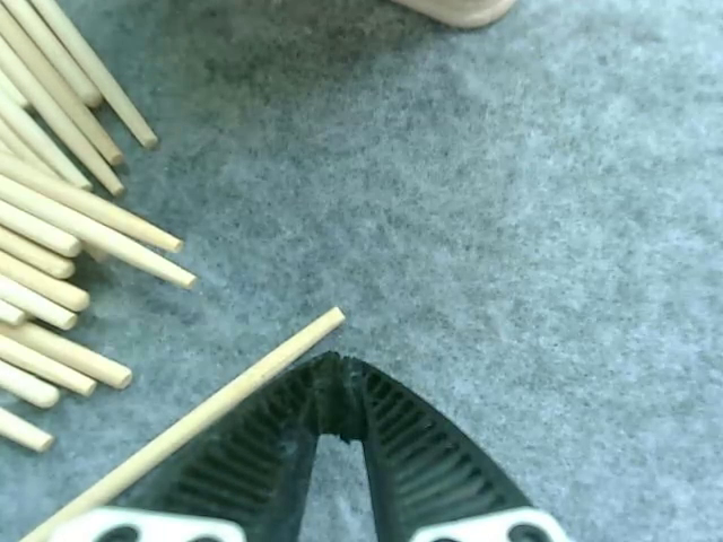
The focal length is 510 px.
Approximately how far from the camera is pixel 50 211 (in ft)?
0.419

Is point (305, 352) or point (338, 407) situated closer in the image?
point (338, 407)

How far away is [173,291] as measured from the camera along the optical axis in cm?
14.1

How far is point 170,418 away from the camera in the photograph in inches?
5.33

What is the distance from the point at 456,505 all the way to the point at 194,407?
0.082 m

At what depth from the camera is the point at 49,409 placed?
5.29 inches

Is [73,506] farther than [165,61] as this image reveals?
No

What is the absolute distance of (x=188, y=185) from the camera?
0.479ft

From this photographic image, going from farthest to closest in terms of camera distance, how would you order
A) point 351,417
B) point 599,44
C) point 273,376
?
point 599,44 > point 273,376 > point 351,417

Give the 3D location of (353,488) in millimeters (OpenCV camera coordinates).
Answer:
(-6, 57, 133)

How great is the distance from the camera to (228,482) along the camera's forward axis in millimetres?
85

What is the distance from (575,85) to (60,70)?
15.1 cm

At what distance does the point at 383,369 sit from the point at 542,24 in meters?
0.117

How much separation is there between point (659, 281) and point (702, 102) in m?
0.059

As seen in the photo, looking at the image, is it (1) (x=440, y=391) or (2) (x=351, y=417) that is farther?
(1) (x=440, y=391)

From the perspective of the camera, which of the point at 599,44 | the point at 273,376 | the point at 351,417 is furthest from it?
the point at 599,44

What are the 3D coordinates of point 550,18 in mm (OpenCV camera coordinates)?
(55, -79, 160)

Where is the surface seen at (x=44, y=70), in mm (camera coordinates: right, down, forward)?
(-94, -57, 145)

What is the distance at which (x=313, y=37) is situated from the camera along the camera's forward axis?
0.155 meters

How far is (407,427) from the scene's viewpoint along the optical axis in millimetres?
100

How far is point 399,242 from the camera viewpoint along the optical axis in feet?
0.478

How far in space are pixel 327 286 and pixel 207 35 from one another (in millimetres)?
85

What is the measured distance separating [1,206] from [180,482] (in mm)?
93
